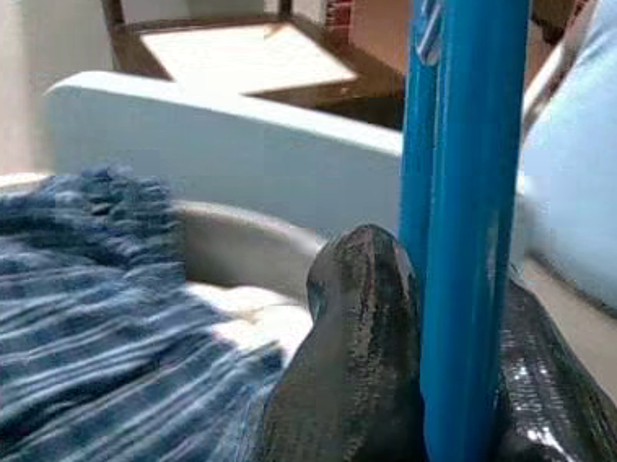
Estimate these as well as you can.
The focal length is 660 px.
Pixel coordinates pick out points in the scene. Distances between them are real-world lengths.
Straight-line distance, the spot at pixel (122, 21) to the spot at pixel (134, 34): 11.2 cm.
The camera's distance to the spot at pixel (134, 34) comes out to 110.7 cm.
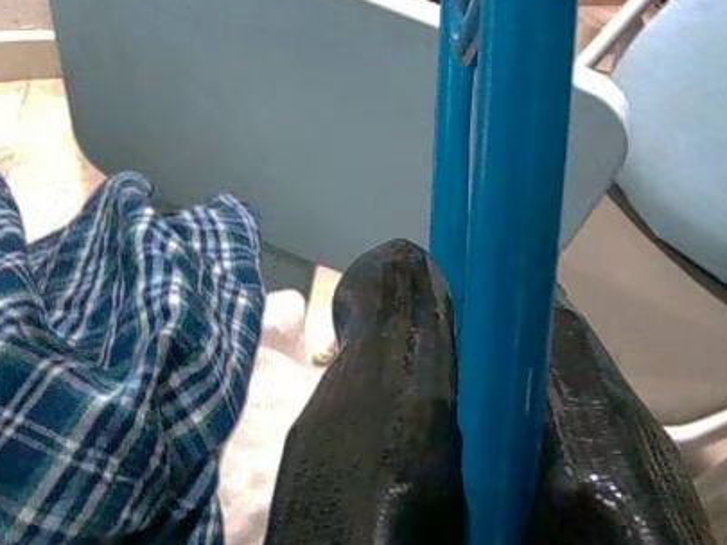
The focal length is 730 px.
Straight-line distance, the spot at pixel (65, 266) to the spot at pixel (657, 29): 59.7 cm.
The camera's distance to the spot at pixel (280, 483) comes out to 6.2 cm.
